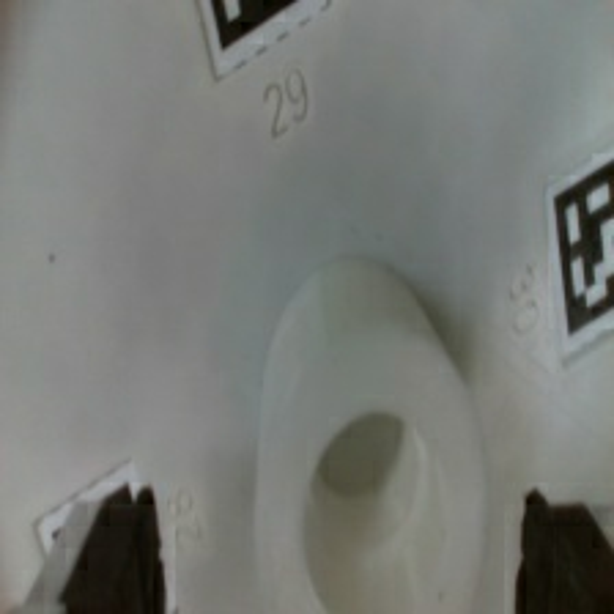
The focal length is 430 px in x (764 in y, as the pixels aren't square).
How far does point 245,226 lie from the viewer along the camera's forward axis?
95mm

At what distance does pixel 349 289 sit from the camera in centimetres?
8.7

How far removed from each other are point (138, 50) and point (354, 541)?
7.4cm

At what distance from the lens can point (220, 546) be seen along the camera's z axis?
10.7 cm

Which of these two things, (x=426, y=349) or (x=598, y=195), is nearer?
(x=426, y=349)

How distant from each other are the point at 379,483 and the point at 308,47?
58mm

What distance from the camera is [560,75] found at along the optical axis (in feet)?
0.306

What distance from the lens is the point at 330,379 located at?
0.075 metres

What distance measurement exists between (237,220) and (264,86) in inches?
0.67

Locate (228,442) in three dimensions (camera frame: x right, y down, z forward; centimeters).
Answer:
(-2.0, 1.9, 10.2)

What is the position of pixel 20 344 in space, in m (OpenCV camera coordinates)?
(-0.064, 0.005, 0.095)

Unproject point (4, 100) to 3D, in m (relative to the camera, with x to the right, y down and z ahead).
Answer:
(-0.062, -0.023, 0.088)

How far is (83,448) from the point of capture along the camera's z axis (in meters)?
0.100

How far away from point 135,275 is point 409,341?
2.34 inches

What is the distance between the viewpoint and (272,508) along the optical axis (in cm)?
7.8

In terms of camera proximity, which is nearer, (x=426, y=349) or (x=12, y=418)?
(x=426, y=349)

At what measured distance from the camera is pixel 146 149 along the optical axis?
9.1 centimetres

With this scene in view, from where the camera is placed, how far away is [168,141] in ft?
0.299
